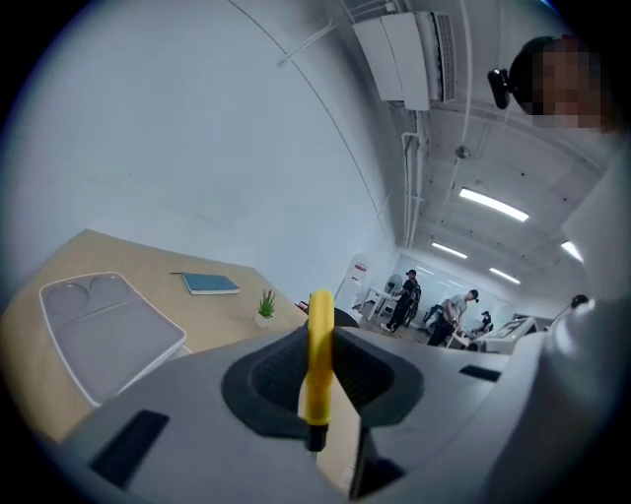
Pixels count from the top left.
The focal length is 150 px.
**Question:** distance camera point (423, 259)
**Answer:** That's 183.9in.

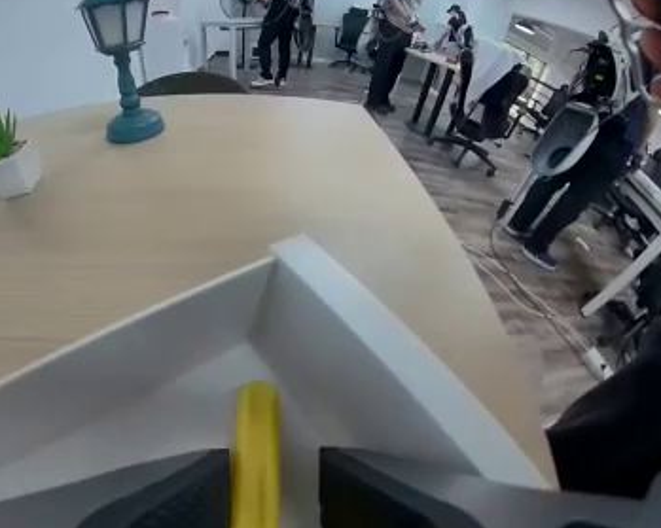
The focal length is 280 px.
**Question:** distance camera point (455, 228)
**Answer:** That's 74.2in.

